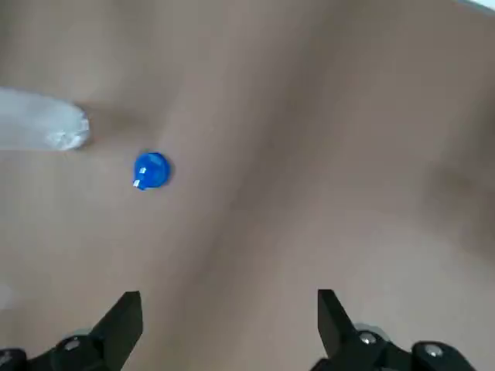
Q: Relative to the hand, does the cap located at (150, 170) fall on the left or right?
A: For the cap located at (150, 170), it's left.
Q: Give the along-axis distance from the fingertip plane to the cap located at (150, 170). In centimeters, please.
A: The cap located at (150, 170): 36.1 centimetres.
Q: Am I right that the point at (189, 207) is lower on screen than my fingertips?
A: No.
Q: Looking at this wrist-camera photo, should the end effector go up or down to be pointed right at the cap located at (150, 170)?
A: Go up to aim at the cap located at (150, 170).
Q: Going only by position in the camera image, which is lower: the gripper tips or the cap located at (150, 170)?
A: The gripper tips are lower in the camera image.
